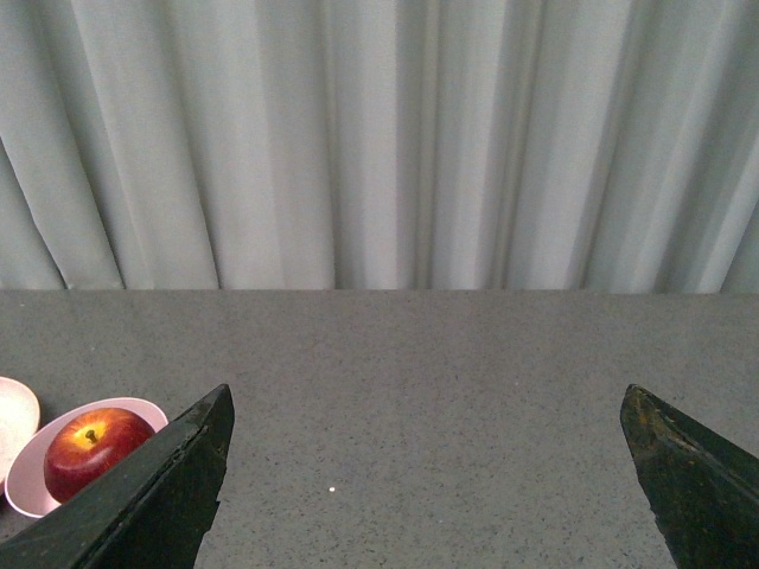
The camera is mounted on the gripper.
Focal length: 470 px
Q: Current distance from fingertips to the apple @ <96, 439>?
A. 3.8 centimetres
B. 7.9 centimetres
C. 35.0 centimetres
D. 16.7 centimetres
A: C
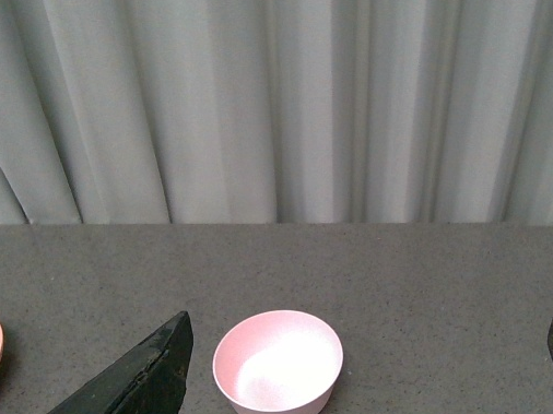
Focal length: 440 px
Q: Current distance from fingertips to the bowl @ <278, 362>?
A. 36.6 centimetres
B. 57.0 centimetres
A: A
